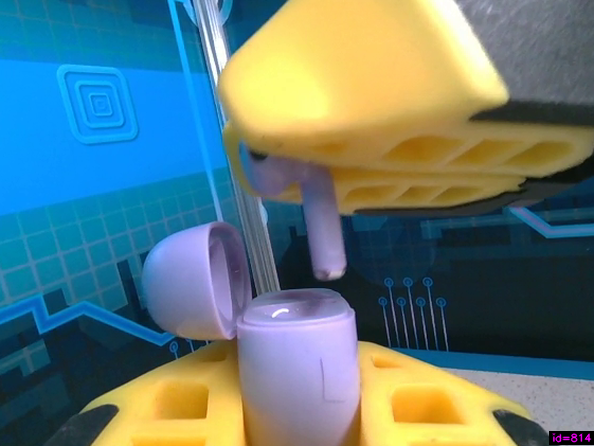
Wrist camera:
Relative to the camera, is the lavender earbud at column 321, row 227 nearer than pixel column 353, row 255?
Yep.
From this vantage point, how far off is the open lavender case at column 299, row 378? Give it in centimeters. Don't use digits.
Six centimetres.
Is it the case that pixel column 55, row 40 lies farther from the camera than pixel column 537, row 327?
Nope.
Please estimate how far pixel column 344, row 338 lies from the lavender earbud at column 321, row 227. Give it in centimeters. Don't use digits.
Two centimetres.
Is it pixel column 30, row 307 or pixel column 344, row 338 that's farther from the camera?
Pixel column 30, row 307.
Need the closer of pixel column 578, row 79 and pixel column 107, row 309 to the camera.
Pixel column 578, row 79.
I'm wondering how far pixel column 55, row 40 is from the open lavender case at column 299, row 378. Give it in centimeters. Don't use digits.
Sixty-seven centimetres.
